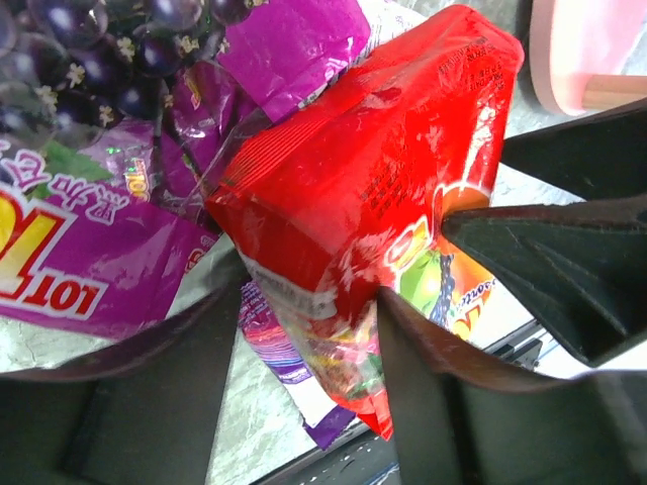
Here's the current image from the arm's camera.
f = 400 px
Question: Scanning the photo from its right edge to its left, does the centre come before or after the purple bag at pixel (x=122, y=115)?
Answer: before

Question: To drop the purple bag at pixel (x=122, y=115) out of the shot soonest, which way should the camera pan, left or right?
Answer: right

